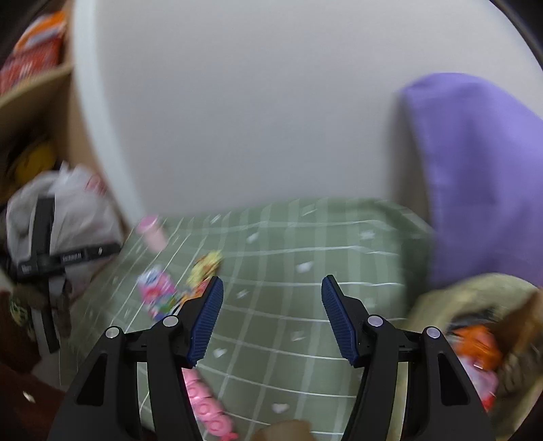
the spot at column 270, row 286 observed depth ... 304 millimeters
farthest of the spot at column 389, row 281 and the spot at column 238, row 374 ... The spot at column 389, row 281
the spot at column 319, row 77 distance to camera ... 226 millimeters
